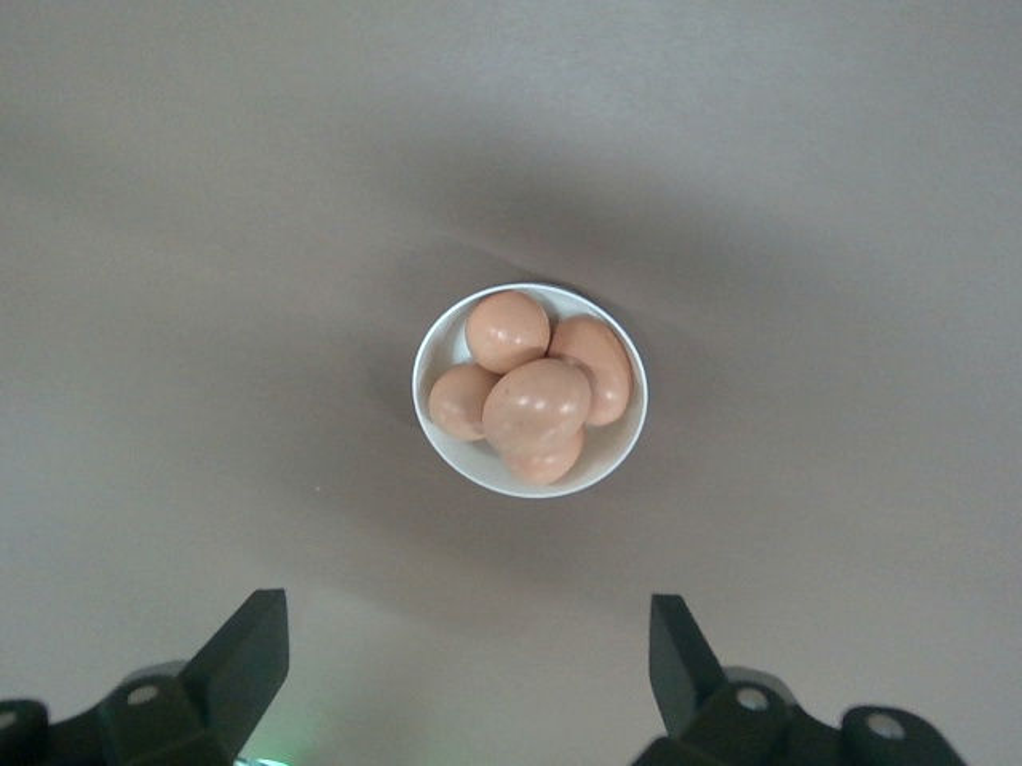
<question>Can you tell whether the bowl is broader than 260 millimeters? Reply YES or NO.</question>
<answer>NO</answer>
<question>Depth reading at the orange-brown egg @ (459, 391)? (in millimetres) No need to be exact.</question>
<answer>316 millimeters</answer>
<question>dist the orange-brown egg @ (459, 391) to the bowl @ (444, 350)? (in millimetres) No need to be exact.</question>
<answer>25 millimeters</answer>
